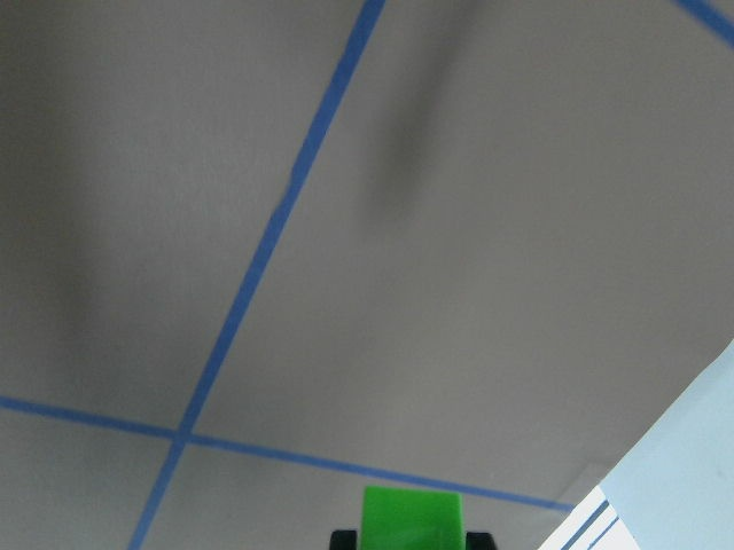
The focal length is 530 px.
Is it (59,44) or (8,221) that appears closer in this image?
(59,44)

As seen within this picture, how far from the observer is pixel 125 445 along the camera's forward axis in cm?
38.8

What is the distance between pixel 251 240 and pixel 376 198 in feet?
0.266

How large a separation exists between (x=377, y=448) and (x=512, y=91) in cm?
29.6

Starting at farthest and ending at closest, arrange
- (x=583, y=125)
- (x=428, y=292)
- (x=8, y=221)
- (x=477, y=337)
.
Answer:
(x=477, y=337)
(x=428, y=292)
(x=583, y=125)
(x=8, y=221)

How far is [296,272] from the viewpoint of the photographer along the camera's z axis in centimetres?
34.4

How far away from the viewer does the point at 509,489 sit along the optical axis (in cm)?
50.9

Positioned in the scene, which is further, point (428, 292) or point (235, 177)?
point (428, 292)

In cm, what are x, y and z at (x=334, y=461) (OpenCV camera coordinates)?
(-2.8, 15.6, 43.9)

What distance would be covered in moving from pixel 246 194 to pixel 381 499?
0.200 meters

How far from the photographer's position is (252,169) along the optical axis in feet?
0.996

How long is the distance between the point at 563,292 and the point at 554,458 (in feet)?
0.630

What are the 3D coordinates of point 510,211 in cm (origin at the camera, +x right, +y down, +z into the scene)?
(9.5, -4.1, 35.2)

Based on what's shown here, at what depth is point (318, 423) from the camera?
415mm

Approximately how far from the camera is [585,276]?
39.3 centimetres

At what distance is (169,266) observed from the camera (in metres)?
0.324

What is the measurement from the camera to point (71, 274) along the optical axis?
31.4 cm

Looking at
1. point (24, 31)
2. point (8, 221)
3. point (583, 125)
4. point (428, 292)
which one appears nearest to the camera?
point (24, 31)

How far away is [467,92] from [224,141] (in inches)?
5.54

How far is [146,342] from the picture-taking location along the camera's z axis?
0.348 metres

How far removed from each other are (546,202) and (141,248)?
258mm

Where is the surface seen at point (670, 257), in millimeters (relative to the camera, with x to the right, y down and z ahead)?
(227, -12, 399)

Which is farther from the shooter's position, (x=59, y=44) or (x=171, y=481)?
(x=171, y=481)
